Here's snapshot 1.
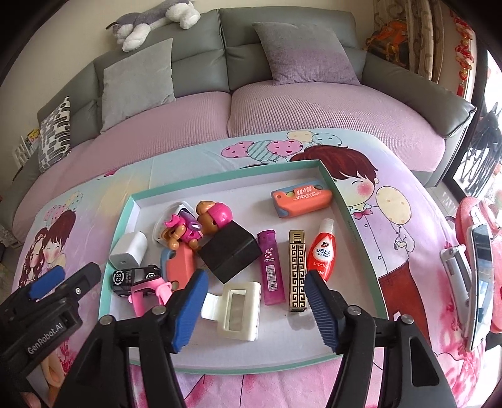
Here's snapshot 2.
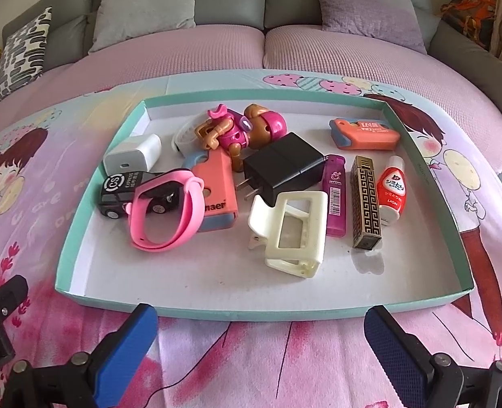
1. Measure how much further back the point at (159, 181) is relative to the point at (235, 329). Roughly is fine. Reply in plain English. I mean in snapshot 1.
Around 16 centimetres deeper.
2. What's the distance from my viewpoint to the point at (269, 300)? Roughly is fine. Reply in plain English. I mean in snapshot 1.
Estimated at 17 centimetres.
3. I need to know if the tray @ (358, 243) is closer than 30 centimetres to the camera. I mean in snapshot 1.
Yes.
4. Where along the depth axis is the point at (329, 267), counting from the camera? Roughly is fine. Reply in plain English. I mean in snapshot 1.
Looks like 17 centimetres.
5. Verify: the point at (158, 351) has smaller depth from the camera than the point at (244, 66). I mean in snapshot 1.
Yes.
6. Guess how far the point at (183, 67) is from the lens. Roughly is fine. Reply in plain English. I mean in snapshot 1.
Looks like 64 centimetres.
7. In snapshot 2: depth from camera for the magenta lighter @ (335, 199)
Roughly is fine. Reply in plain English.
That's 18 centimetres.
